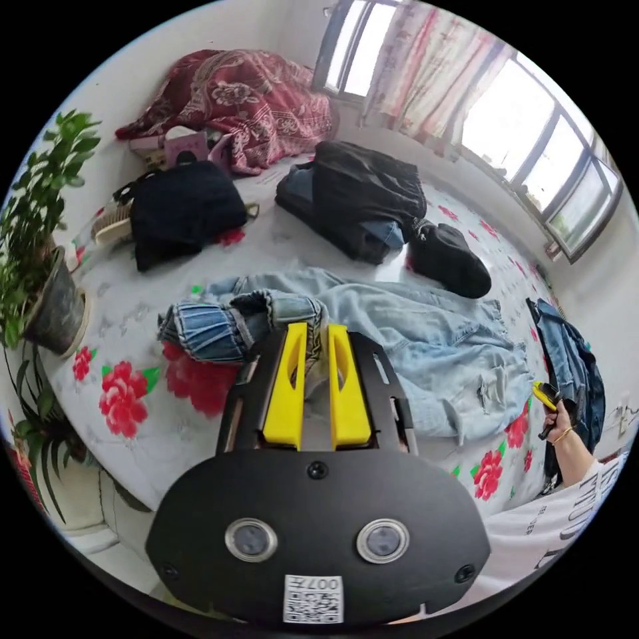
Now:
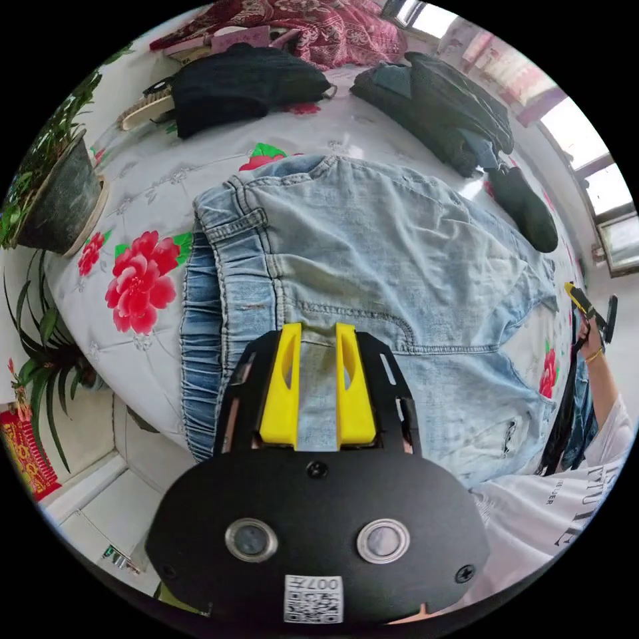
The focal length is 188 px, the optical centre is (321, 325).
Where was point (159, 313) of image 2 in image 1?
[139, 426]
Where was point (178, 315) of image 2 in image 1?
[152, 429]
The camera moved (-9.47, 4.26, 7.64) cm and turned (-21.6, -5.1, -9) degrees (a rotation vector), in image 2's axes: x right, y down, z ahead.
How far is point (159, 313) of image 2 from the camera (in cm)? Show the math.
Same point in image 1: (139, 426)
Lens distortion: too large to triangulate
Depth by eye ≈ 15.3 cm
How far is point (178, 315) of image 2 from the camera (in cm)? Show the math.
Same point in image 1: (152, 429)
Lens distortion: too large to triangulate
Depth by eye ≈ 15.7 cm
